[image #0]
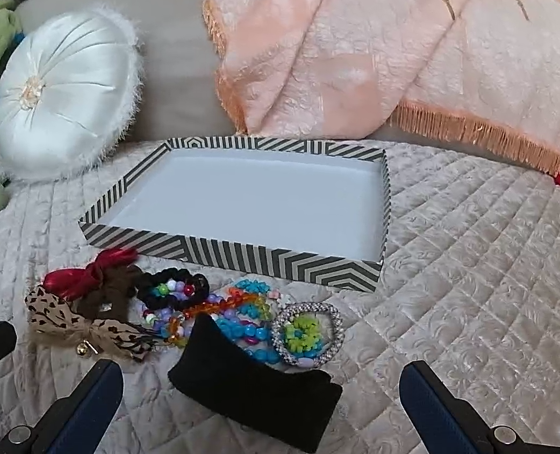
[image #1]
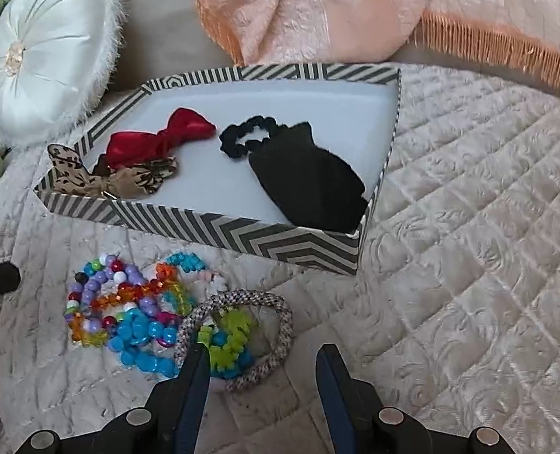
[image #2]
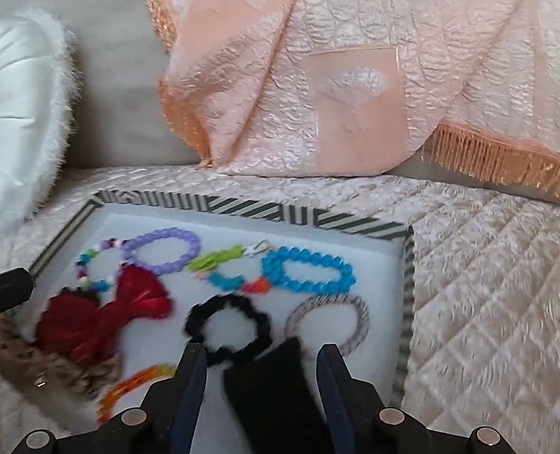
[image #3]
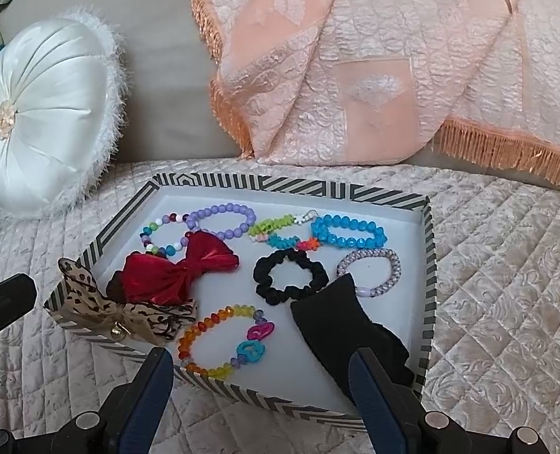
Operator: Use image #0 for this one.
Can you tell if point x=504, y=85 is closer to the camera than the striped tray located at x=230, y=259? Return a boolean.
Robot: false
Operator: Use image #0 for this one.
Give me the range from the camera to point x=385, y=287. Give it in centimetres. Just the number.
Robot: 28.4
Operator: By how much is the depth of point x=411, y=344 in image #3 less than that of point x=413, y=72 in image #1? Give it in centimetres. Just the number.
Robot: 14.7
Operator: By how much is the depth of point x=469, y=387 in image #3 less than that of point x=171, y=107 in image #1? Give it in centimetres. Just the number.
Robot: 20.5
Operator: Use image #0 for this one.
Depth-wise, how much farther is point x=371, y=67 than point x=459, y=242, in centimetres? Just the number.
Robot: 14.2
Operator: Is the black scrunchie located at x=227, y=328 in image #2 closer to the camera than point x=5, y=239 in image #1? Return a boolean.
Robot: true
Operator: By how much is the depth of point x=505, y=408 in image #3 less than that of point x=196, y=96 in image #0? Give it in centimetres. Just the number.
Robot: 43.6
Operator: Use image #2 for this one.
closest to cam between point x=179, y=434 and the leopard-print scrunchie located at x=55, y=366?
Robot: point x=179, y=434
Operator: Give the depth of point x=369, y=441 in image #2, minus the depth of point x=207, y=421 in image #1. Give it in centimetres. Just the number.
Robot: -7.3
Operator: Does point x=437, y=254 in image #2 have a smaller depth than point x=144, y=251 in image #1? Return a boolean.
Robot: false
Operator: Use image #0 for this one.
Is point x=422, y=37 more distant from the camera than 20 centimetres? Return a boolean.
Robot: true
